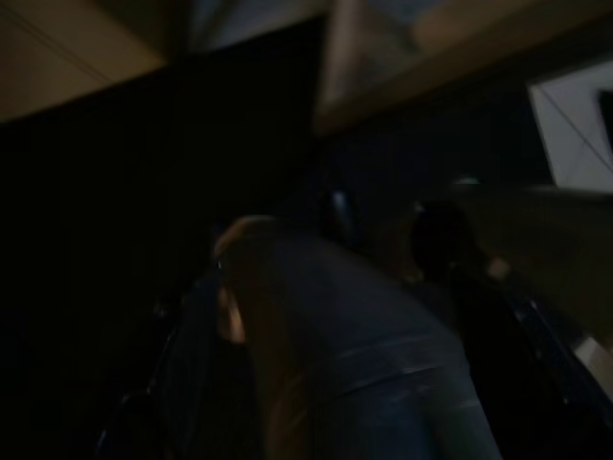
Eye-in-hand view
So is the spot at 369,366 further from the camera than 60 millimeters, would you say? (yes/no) yes
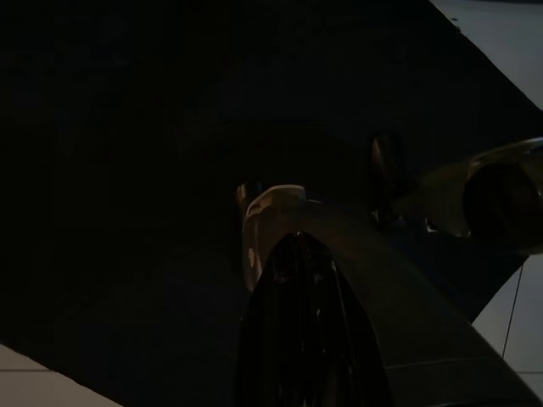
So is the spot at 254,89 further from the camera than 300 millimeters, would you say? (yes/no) yes
